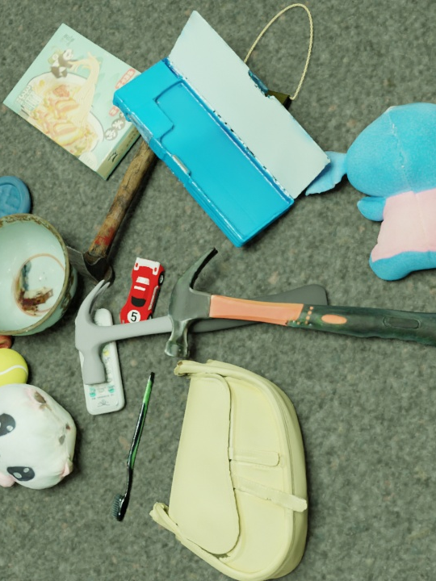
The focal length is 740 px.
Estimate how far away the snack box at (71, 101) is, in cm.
102.4
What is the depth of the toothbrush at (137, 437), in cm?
92.3
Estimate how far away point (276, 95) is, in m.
0.927
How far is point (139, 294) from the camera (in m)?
0.936
